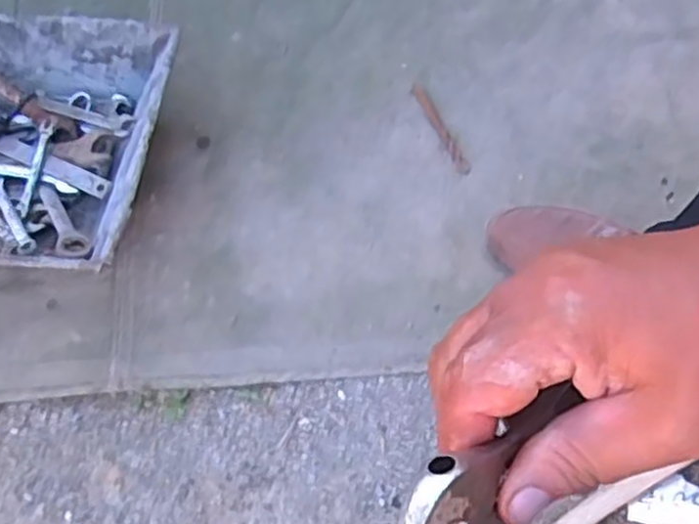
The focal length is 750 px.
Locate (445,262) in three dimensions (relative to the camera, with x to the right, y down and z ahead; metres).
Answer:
(0.101, 0.001, 0.785)

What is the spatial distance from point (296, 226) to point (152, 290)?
0.16 meters

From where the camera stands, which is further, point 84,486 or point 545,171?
point 545,171

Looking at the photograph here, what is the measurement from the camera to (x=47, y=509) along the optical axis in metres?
0.72

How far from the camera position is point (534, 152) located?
2.678ft

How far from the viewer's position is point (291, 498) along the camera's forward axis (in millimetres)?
707

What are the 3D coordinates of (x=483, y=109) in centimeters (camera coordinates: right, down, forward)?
(15.2, -17.4, 84.9)

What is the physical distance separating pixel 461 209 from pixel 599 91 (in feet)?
0.79

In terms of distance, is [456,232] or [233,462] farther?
[456,232]

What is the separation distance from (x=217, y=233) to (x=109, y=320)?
14.1 centimetres

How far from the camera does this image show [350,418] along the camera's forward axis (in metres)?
0.73

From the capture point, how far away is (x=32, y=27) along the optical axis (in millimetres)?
843

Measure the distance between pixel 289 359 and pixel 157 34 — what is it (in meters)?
0.38

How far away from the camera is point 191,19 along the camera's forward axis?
0.95 meters

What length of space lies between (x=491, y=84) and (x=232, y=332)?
16.17 inches

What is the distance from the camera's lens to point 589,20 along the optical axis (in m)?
0.92

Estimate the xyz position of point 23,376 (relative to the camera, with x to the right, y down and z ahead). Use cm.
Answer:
(-32.3, 11.4, 76.8)

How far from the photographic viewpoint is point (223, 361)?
761mm

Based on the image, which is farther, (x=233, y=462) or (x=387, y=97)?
(x=387, y=97)

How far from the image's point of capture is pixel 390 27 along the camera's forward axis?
2.847 feet

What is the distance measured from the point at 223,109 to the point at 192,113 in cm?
3.7
